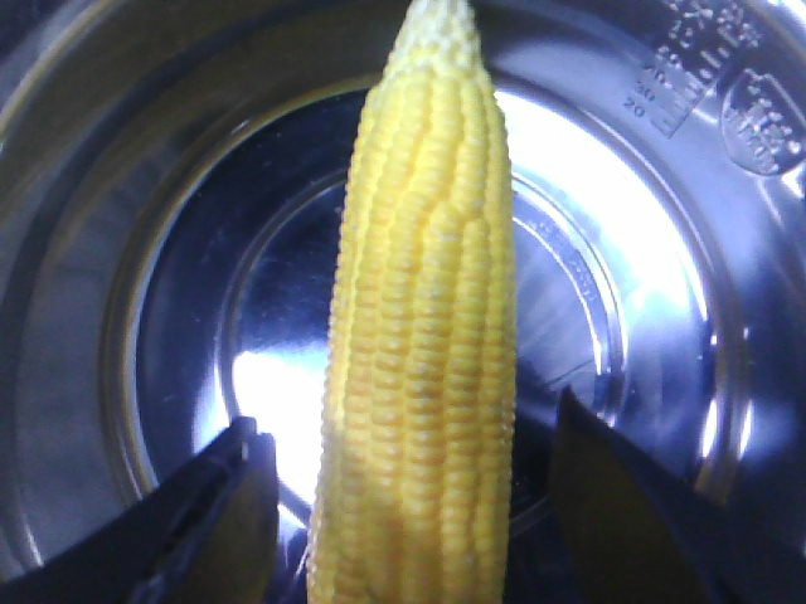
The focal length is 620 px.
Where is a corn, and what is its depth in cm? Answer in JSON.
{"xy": [412, 490], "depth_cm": 10.9}
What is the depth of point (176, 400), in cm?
19.0
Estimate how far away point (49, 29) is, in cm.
13.7
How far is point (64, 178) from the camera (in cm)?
16.0
